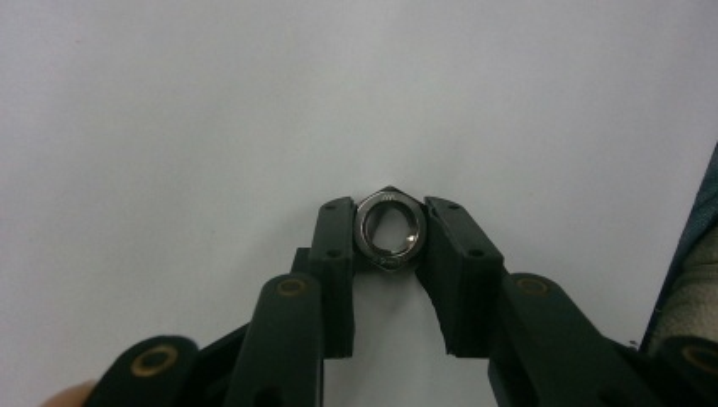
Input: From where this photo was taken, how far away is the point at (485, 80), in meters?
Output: 0.118 meters
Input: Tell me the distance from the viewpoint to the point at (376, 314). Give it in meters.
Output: 0.111 meters
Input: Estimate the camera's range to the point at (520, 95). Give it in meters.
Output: 0.118 meters
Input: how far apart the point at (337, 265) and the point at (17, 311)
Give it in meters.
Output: 0.106 meters
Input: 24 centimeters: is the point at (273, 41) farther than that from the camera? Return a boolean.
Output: False
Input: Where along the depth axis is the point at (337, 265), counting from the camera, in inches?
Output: 2.8 inches
